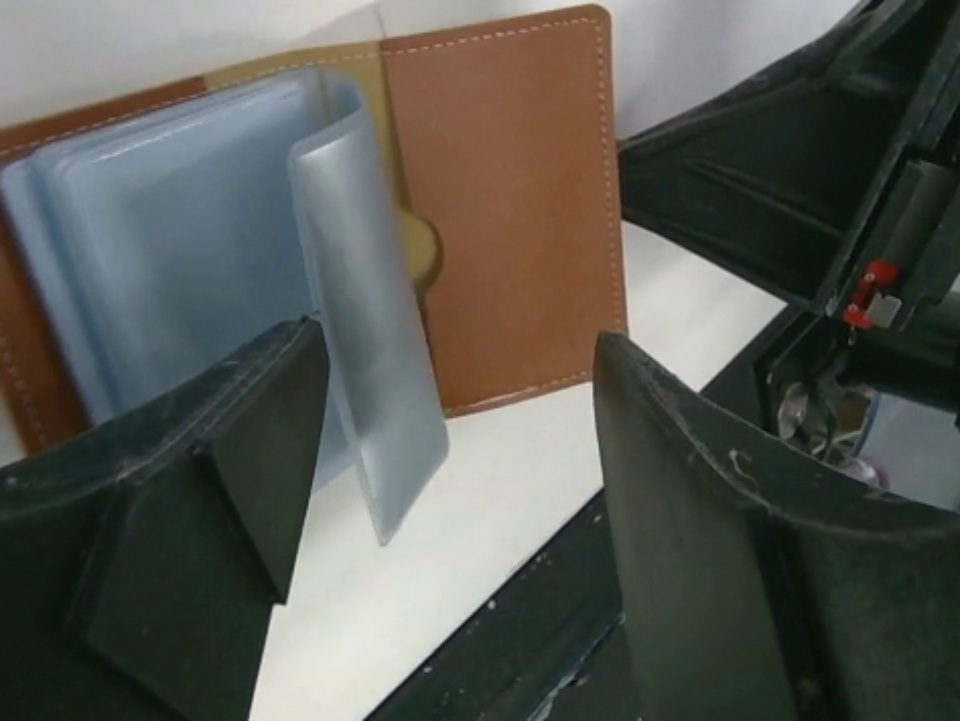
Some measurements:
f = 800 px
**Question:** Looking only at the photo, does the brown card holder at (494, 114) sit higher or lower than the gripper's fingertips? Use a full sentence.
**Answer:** In the photo, the brown card holder at (494, 114) appears higher than the gripper's fingertips.

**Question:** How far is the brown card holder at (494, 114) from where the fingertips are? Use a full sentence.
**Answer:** The Euclidean distance from the gripper fingertips to the brown card holder at (494, 114) is 6.4cm.

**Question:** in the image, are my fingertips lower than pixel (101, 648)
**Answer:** No.

